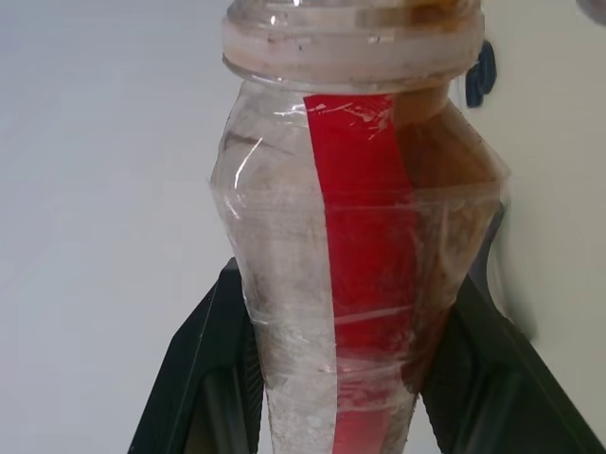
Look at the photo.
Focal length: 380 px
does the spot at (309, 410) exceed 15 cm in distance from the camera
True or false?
False.
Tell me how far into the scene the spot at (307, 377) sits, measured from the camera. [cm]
6.8 cm.
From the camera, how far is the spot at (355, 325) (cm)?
6.2 cm.
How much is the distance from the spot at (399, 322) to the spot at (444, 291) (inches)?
0.4 in.
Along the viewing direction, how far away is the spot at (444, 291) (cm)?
6.4 cm.
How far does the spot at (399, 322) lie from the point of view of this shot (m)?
0.062 m.
